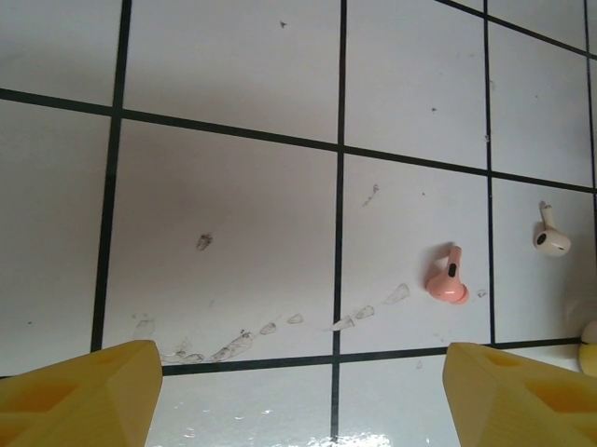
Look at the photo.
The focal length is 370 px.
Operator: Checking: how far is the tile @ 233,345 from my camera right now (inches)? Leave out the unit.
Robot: 6.1
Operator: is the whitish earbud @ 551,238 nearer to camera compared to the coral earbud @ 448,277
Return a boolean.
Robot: false
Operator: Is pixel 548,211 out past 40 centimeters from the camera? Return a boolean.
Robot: false
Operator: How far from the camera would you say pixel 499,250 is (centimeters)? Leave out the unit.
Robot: 21.5
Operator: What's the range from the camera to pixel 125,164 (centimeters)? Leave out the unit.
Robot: 14.4
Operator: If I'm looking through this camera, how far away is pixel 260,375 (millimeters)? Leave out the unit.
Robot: 157
